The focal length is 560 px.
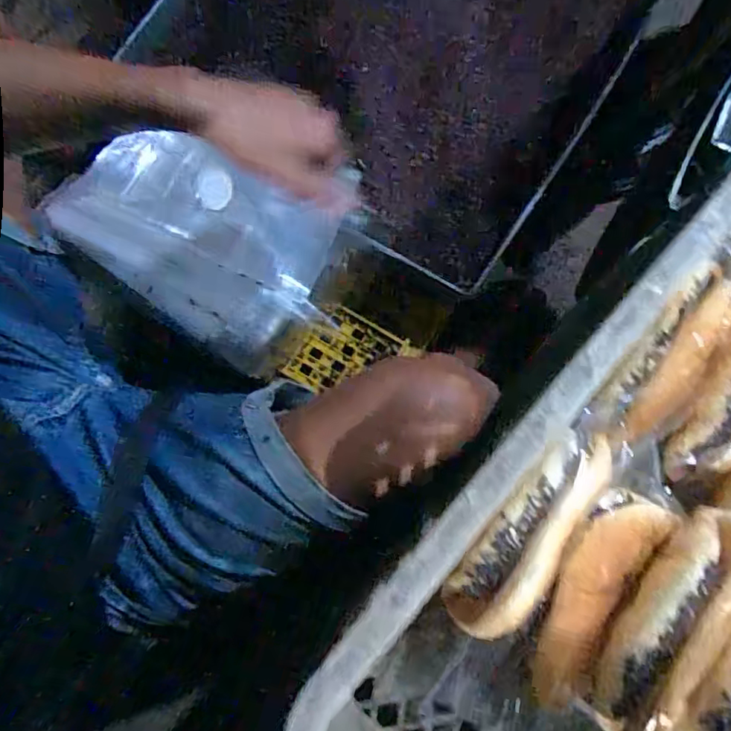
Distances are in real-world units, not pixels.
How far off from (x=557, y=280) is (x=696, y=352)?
9.16 inches

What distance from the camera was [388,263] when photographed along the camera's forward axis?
582 mm

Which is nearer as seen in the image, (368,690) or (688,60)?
(368,690)

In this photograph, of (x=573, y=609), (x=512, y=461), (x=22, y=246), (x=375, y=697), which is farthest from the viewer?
(x=22, y=246)

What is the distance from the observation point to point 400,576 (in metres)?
0.264

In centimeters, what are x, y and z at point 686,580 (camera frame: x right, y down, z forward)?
(17.5, 11.7, 30.6)

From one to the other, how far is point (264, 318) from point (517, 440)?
0.351m

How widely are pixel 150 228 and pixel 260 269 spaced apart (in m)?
0.112

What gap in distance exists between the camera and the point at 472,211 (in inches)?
22.62

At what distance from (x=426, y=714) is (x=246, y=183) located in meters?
0.479

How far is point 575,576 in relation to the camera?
31.0 cm

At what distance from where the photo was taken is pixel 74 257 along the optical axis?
1.759 feet

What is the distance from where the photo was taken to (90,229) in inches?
21.10

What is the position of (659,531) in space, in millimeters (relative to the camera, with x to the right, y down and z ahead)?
(178, 100, 341)

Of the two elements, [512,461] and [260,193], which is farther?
[260,193]

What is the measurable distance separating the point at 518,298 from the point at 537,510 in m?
0.304

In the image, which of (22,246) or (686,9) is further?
(686,9)

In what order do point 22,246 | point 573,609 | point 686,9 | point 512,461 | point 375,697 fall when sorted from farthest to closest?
point 686,9 → point 22,246 → point 375,697 → point 573,609 → point 512,461

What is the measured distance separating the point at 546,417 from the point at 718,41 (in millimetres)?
723

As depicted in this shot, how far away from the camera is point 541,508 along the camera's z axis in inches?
12.32

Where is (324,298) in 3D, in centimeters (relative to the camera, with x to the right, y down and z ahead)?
(-4.4, -7.3, 60.5)

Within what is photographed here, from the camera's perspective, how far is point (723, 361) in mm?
343

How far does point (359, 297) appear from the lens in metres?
0.602
